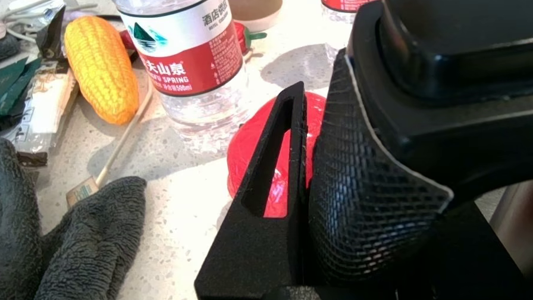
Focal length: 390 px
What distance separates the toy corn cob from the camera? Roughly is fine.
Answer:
roughly 0.32 meters
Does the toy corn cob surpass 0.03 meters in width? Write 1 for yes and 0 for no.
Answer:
1
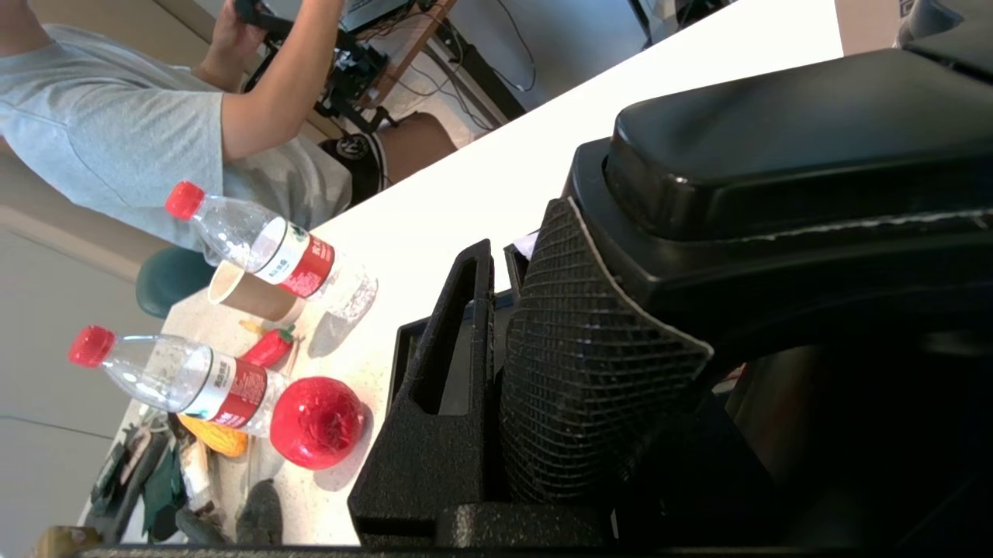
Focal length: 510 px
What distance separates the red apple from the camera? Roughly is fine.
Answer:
roughly 0.42 meters
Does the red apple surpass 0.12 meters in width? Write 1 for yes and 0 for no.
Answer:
0
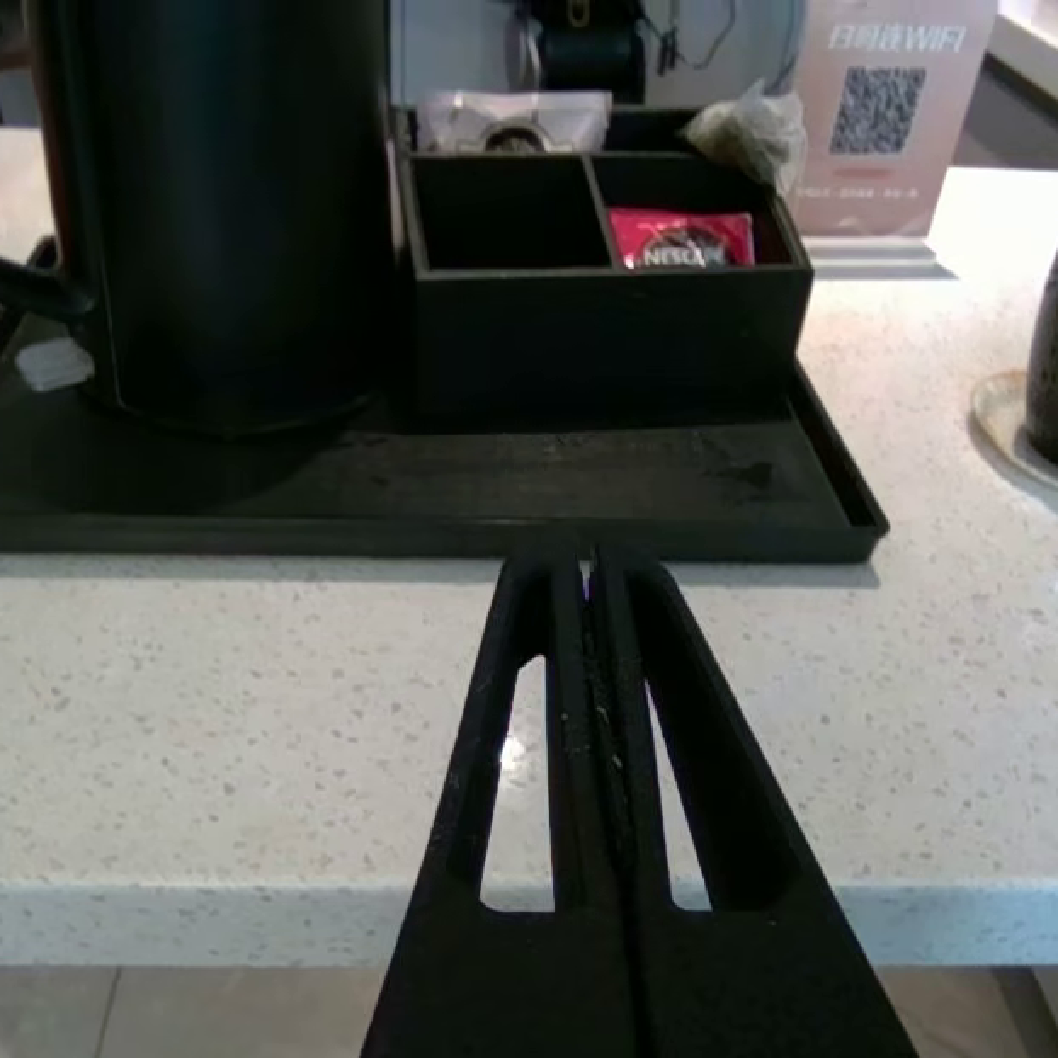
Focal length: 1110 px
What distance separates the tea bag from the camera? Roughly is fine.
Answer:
roughly 0.49 meters
